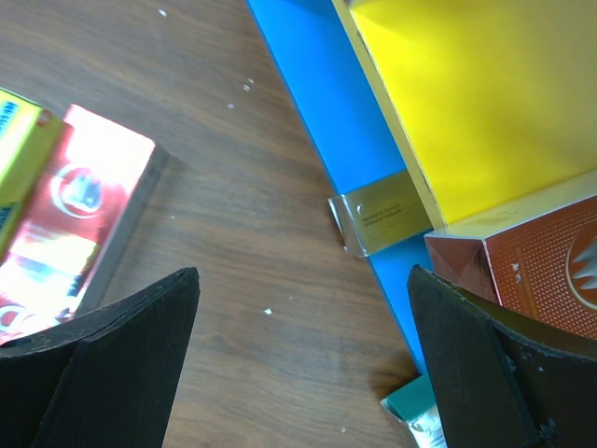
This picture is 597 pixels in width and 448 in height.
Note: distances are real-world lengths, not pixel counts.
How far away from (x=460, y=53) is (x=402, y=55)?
2.9 cm

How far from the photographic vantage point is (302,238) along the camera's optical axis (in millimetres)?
300

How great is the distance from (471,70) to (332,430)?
11.20 inches

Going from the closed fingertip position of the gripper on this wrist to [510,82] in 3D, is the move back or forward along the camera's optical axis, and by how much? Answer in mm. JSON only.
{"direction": "forward", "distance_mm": 22}

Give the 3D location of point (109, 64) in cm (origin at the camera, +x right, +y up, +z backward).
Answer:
(-14.7, 12.3, -27.1)

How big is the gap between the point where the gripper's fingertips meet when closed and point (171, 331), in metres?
0.054

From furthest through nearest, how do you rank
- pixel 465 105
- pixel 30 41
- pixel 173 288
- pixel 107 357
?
pixel 30 41 → pixel 465 105 → pixel 173 288 → pixel 107 357

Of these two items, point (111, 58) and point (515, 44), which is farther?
point (111, 58)

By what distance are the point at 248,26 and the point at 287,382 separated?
0.288 meters

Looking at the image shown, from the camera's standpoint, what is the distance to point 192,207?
28.3cm

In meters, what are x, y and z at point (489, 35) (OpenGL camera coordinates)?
(0.085, 0.090, -0.169)

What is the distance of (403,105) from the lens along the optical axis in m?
0.162

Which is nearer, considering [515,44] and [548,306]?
[548,306]

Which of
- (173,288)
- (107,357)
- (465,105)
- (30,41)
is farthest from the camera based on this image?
(30,41)

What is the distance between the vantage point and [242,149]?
290 mm

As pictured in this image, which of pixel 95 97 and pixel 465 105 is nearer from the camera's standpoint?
pixel 465 105

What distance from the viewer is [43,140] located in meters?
0.217

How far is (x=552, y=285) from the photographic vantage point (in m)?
0.138

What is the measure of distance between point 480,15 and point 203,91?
19.8cm

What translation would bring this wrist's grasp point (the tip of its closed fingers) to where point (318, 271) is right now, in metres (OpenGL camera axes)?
(0.012, -0.016, -0.153)

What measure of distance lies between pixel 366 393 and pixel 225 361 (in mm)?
122

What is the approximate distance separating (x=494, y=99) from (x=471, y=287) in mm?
88

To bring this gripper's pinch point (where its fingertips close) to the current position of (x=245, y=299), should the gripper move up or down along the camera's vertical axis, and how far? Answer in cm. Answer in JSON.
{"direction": "down", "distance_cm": 3.7}

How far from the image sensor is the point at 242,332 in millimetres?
291

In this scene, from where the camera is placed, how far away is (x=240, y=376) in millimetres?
291

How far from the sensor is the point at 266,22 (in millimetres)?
283

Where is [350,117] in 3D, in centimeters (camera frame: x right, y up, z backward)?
(3.6, 9.1, -29.5)
